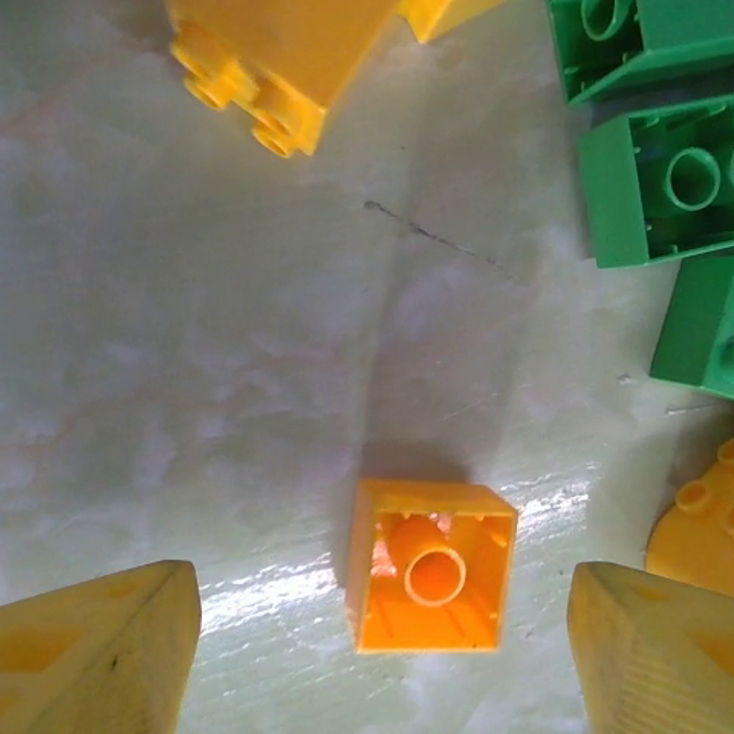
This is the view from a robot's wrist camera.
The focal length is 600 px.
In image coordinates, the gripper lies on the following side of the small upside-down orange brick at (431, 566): left.
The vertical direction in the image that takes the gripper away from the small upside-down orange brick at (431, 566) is up.
